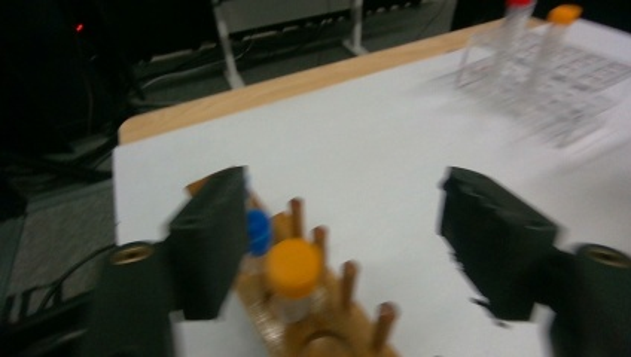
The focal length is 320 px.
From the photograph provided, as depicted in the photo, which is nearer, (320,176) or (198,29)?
(320,176)

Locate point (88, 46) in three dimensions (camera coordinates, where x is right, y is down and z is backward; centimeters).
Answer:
(-89.7, -52.3, -126.5)

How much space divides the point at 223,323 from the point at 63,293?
99.6 cm

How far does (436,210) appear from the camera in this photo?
0.976 feet

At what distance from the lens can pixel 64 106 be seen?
1.223 m

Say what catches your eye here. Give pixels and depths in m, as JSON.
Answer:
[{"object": "orange-capped tube", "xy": [295, 274], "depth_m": 0.122}]

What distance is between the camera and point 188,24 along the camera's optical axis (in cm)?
192.6

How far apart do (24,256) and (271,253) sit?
1.308 meters

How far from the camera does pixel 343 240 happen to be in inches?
10.98

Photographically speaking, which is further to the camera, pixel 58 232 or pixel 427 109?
pixel 58 232

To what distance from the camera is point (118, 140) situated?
4.623 ft

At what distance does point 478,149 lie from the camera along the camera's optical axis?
354mm

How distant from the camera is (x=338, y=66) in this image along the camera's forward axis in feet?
1.802

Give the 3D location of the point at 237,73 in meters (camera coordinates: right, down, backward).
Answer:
(-0.423, -0.570, -1.742)

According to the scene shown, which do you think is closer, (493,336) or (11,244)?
(493,336)

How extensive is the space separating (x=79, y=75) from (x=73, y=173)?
1.180 ft

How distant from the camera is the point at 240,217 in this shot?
90mm

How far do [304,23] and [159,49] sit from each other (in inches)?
36.86
